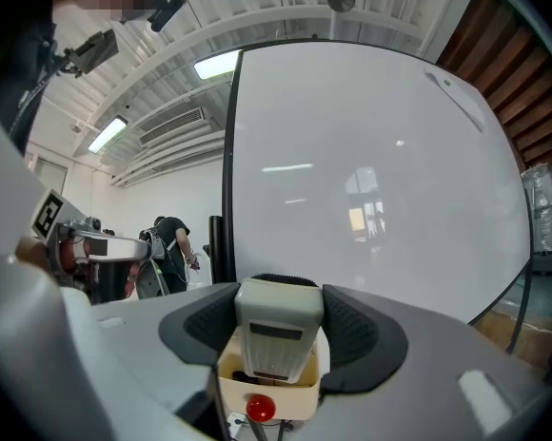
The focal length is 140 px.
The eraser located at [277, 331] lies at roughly 79 millimetres from the camera.
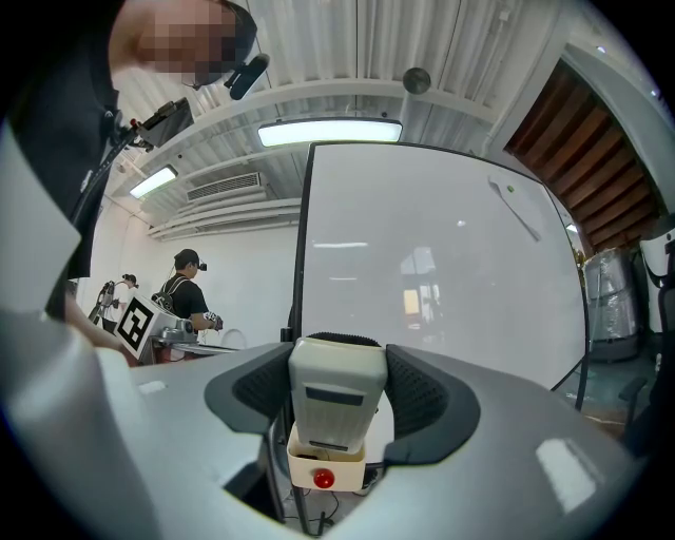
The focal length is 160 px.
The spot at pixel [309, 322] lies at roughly 300 millimetres from the camera.
